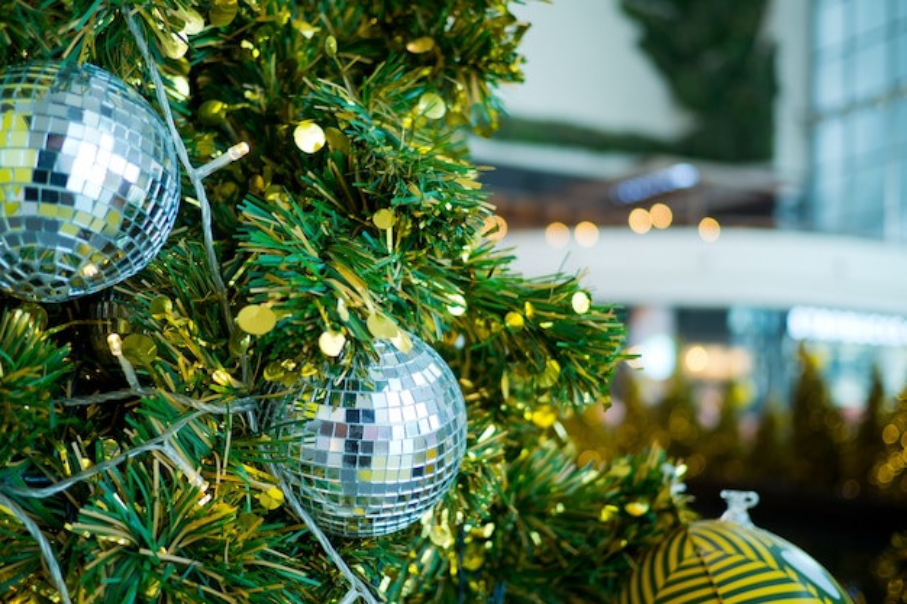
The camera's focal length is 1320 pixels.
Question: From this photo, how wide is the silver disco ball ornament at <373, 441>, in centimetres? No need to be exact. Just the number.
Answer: 9

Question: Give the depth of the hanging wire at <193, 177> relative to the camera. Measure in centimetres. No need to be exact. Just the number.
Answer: 58

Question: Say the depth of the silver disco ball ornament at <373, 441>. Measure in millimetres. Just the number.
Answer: 600

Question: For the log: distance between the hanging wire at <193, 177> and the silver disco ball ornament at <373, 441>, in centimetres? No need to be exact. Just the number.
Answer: 14

